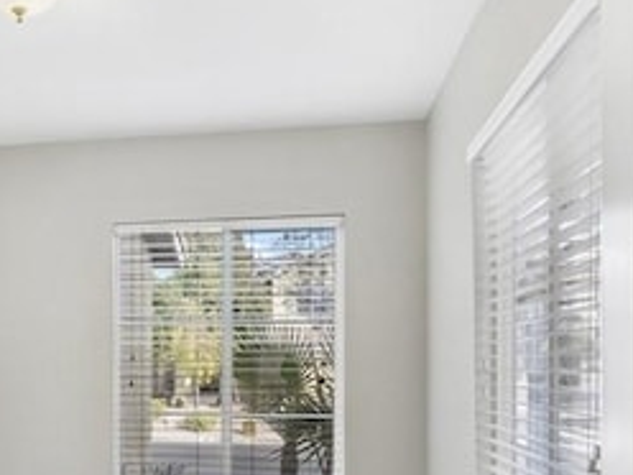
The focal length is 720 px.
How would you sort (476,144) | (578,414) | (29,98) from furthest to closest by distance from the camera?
(29,98) → (476,144) → (578,414)

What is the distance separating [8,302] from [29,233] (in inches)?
15.7

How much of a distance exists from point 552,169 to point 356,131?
1.98m

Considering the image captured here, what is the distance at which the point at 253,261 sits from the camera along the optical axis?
381 cm

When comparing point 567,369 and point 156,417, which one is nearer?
point 567,369

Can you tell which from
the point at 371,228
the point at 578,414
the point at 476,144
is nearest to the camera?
the point at 578,414

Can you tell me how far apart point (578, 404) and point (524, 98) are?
848 mm

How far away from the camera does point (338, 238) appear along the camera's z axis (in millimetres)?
3818

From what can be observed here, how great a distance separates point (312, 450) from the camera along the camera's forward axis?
3682mm

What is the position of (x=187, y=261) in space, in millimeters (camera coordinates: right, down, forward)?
(-698, 131, 3797)

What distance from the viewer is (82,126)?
12.0 ft

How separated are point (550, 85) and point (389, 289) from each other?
1849mm

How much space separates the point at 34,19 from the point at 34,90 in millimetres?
682

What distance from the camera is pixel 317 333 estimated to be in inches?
148

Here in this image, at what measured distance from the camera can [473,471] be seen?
2.64m

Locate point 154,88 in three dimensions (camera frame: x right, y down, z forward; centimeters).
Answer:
(-73, -65, 320)

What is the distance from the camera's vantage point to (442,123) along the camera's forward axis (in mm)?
3402

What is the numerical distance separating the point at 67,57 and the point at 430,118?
1779 millimetres

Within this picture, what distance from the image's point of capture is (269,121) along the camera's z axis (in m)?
3.76

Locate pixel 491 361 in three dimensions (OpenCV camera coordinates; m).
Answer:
(0.56, 0.43, 2.56)

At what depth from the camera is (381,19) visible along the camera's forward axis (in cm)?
276

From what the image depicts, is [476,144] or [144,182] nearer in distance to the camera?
[476,144]
